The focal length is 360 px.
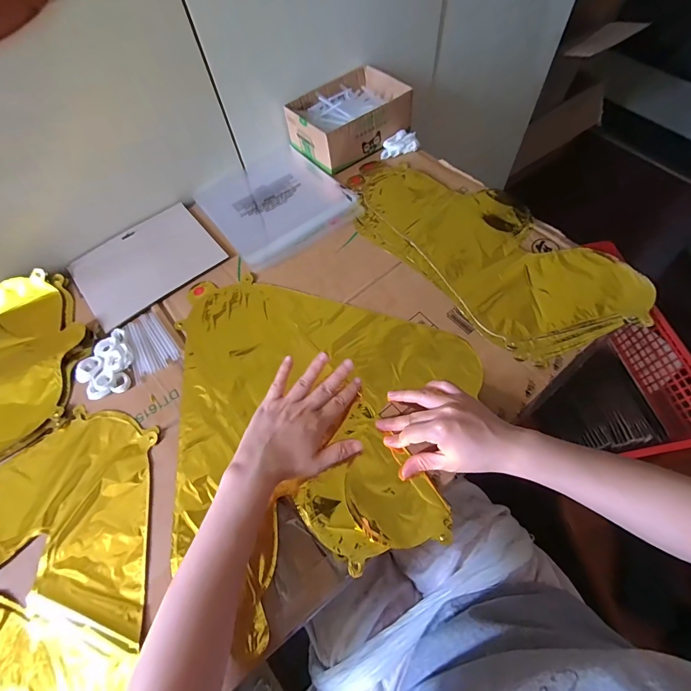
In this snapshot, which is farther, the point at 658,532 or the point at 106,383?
the point at 106,383

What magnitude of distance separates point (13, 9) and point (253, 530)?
22.64 inches

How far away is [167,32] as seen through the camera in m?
0.559

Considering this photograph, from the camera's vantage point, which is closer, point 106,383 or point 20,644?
point 20,644

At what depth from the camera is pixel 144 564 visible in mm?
363

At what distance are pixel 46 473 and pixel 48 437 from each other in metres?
0.047

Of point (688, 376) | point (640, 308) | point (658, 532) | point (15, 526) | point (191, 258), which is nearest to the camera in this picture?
point (658, 532)

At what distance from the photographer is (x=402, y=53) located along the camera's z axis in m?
0.741

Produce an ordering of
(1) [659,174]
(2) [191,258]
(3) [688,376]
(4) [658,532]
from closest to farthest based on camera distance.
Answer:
(4) [658,532] → (2) [191,258] → (3) [688,376] → (1) [659,174]

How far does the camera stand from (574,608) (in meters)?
0.428

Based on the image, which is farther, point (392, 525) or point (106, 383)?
point (106, 383)

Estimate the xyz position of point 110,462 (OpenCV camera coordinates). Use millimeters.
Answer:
(-269, 134, 411)

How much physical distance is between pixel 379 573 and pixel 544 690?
11.04 inches

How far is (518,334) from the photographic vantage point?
0.450 metres

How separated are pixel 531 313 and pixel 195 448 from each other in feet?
1.461

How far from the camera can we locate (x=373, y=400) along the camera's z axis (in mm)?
425

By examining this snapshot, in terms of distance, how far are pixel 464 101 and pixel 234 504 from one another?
5.014ft

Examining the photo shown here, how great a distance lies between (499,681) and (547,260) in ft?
1.533

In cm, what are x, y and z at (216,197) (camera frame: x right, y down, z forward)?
(-23.0, -26.3, 63.9)

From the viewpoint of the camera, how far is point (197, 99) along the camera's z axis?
2.028ft

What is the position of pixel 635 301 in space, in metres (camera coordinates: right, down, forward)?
(0.374, -0.057, 0.463)

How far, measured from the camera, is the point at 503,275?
18.99 inches

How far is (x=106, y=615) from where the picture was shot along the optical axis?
342 millimetres
